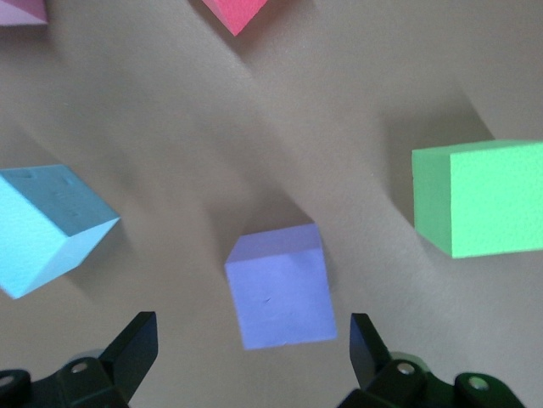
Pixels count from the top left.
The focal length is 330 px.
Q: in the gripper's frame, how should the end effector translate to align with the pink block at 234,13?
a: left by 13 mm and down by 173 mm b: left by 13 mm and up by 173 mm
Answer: b
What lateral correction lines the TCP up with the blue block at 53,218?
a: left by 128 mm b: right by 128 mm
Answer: a
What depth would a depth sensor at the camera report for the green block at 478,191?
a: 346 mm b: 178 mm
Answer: b
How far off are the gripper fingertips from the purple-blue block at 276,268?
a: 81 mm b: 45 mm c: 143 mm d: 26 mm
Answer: b
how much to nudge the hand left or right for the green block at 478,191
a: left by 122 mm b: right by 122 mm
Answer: b
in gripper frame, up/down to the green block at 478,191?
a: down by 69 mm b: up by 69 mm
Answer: b
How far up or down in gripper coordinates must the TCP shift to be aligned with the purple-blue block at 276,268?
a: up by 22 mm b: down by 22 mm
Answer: a
